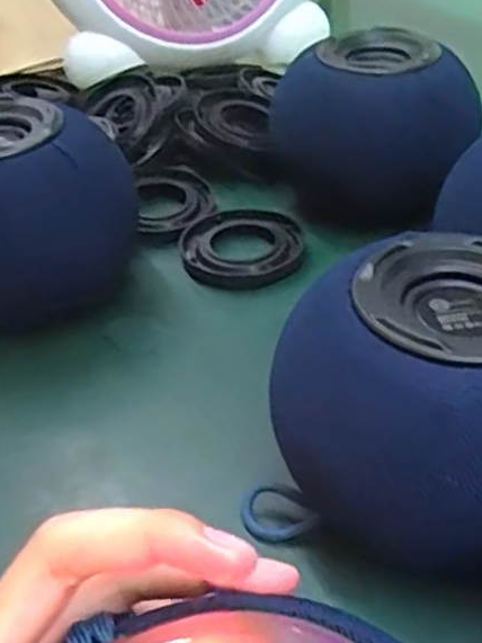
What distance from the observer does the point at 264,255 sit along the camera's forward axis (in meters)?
0.468

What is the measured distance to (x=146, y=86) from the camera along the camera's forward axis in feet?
1.811

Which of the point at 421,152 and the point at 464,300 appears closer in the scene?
the point at 464,300

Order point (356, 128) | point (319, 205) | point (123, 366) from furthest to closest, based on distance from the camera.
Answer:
point (319, 205)
point (356, 128)
point (123, 366)

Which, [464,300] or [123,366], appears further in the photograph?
[123,366]

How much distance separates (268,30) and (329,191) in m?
0.207

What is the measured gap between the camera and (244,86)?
23.02 inches

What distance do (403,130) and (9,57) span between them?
51.4 centimetres

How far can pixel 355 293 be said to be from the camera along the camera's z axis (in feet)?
0.914

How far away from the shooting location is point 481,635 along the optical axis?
0.271 m

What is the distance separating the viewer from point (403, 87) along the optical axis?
1.571 ft

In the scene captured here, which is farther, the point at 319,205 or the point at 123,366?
the point at 319,205

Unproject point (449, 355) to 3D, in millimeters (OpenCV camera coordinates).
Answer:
(68, 11, 246)

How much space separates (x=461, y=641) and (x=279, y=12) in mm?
565

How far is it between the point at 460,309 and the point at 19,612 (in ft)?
0.596

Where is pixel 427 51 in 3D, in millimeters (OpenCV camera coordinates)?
(113, -164, 463)

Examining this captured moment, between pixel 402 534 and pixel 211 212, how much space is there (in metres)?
0.277

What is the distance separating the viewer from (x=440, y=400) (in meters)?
0.255

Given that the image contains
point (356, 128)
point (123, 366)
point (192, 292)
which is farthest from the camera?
point (356, 128)

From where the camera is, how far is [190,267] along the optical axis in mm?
458

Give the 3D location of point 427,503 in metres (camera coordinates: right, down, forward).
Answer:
(0.067, 0.065, 0.273)

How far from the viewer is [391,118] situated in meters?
0.504

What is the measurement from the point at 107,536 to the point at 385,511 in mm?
137
